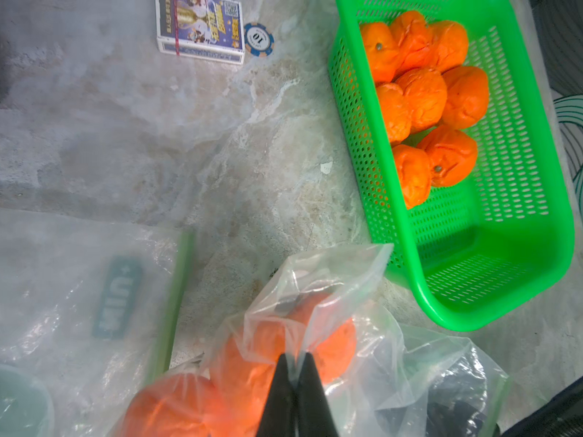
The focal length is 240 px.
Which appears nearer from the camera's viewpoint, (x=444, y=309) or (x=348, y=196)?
(x=444, y=309)

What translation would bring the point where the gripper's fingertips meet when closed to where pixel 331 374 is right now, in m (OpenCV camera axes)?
(0.015, 0.008, 0.005)

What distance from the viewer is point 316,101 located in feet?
1.050

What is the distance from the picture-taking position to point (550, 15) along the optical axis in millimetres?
534

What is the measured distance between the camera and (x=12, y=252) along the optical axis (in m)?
0.207

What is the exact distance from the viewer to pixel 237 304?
0.259 m

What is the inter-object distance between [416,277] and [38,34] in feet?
1.346

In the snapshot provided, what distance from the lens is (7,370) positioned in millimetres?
196

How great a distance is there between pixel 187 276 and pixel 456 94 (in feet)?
1.264

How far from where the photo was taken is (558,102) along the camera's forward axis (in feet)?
1.767

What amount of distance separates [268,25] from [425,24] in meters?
0.193

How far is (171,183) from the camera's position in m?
0.253

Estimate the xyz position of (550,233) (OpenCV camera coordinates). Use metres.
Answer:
(0.332, 0.017, 0.309)

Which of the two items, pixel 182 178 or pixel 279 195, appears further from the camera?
pixel 279 195

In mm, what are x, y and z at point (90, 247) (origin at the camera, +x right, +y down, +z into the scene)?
(-182, 25, 224)

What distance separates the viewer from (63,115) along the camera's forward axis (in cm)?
23.1

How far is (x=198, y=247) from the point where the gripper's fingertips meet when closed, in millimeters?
187

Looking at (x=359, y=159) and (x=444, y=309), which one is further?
(x=359, y=159)

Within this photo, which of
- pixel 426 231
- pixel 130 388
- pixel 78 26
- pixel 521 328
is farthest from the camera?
pixel 521 328

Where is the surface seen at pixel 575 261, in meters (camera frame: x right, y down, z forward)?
(0.548, 0.077, 0.463)

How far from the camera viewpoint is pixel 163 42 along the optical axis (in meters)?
0.257

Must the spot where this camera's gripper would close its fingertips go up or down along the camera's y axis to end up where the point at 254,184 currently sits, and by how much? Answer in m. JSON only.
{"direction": "up", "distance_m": 0.088}

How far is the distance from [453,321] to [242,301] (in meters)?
0.208

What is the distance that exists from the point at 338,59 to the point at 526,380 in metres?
0.533

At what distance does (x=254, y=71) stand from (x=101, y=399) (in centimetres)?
34.7

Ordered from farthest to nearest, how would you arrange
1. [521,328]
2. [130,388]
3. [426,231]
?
1. [521,328]
2. [426,231]
3. [130,388]

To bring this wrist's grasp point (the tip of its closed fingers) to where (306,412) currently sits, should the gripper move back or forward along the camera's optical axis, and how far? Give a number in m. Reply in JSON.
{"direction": "back", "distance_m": 0.029}
